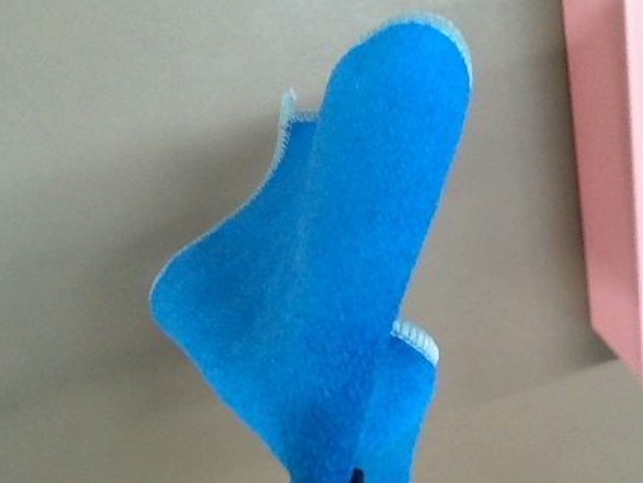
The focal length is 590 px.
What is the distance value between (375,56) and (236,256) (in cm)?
7.7

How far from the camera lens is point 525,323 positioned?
502 millimetres

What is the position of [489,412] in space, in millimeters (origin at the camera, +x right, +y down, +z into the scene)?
(157, 159, 525)

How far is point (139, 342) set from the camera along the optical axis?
1.587ft

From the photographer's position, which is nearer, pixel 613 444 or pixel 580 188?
pixel 580 188

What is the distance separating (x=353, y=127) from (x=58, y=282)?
1.277 ft

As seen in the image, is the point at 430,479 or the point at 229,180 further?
the point at 430,479

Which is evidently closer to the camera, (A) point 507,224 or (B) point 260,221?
(B) point 260,221

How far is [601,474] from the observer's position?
1.822 ft

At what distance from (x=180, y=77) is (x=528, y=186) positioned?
278 mm

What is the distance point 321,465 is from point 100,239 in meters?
0.372

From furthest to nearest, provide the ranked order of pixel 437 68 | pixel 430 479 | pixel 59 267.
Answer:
pixel 430 479 → pixel 59 267 → pixel 437 68

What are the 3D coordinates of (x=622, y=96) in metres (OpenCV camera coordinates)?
(0.192, -0.093, 0.364)

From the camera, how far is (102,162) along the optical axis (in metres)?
0.443

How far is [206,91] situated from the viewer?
0.434 metres

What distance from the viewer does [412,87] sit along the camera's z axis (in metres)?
0.142

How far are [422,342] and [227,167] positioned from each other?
306 mm

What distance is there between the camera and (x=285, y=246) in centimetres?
17.5

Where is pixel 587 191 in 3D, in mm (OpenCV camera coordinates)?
(211, -40, 451)

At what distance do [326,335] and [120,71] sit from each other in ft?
1.157

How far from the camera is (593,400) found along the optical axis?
1.737 ft

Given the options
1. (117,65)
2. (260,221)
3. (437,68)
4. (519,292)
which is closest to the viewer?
(437,68)

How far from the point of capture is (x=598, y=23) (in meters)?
0.377
